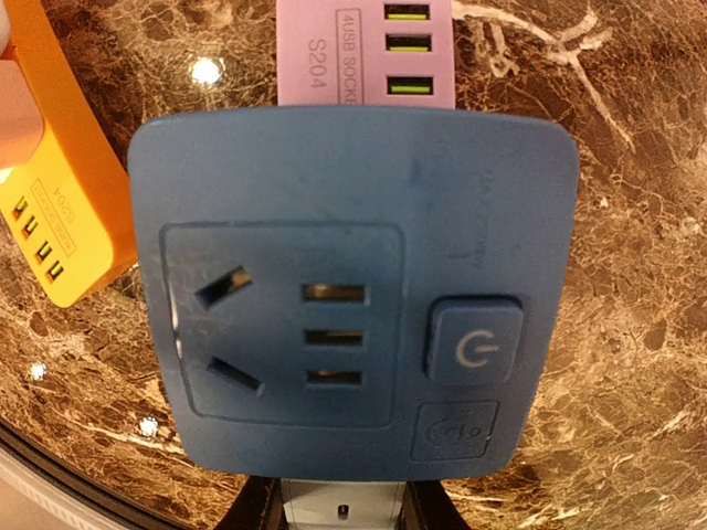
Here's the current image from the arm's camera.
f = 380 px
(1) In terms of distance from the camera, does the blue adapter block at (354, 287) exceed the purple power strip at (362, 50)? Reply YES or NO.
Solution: NO.
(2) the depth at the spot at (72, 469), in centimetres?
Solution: 21.3
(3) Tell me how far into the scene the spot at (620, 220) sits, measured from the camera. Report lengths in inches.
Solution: 5.0
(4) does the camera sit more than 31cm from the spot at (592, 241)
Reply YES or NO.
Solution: NO.
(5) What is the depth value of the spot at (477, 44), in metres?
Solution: 0.112
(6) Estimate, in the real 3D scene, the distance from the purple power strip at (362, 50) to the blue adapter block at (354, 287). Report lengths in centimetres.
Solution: 7.4
